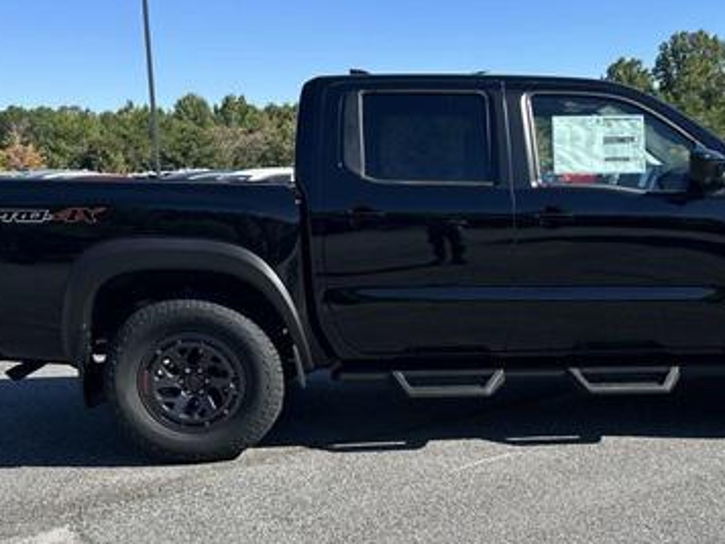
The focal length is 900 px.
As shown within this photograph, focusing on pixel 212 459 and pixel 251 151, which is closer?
pixel 212 459

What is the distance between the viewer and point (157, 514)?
13.6 feet

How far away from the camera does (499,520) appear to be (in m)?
3.79

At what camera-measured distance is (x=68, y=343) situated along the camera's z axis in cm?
474

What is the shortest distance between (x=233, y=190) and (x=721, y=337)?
2.67 m

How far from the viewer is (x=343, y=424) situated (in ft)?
17.6

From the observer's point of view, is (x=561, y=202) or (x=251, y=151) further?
(x=251, y=151)

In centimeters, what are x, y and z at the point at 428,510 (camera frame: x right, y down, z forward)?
(29, 106, 396)

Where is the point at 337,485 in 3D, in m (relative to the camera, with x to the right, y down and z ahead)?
(-0.12, 1.03, 4.34)

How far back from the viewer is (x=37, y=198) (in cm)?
468

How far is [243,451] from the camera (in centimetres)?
491

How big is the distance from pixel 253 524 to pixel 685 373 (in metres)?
2.41

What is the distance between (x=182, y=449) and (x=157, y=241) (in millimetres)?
1074

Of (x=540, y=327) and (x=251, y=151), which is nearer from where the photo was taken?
(x=540, y=327)

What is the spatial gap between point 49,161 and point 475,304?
63129 millimetres

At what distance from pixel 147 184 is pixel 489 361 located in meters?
1.98

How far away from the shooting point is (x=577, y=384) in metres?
4.69

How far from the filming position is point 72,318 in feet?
15.4

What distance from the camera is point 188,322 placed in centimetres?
470

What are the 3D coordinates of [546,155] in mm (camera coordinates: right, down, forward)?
(968, -611, 4678)

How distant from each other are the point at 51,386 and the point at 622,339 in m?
4.13
